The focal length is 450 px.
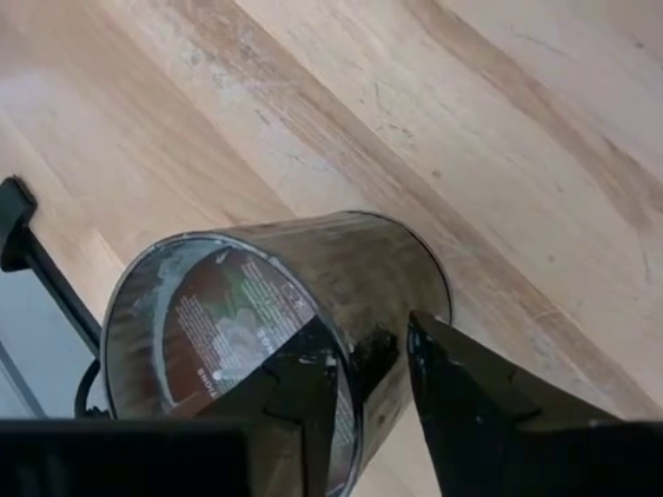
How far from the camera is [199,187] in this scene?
0.690ft

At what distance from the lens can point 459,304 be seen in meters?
0.166

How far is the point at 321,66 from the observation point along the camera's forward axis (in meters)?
0.176

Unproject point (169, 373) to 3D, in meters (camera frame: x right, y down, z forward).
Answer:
(-0.048, 0.037, 0.131)

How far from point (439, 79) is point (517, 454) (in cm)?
13.4

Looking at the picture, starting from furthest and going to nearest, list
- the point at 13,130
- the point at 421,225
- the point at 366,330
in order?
the point at 13,130 → the point at 421,225 → the point at 366,330

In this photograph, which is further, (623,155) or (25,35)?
(25,35)

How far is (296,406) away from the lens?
0.199 feet

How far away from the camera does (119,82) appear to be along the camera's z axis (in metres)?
0.223

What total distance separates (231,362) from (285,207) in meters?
0.080

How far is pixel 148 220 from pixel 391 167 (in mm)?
132

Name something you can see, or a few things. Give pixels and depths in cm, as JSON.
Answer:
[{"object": "silver scented-candle tin", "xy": [256, 325], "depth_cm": 12.6}]

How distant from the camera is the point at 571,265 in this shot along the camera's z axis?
14.8 cm

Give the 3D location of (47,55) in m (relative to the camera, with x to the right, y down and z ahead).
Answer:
(-0.158, -0.107, 0.244)

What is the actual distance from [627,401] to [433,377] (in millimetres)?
102

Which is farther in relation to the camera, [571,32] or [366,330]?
[571,32]

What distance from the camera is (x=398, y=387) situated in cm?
11.9

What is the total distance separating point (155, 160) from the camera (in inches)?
8.67
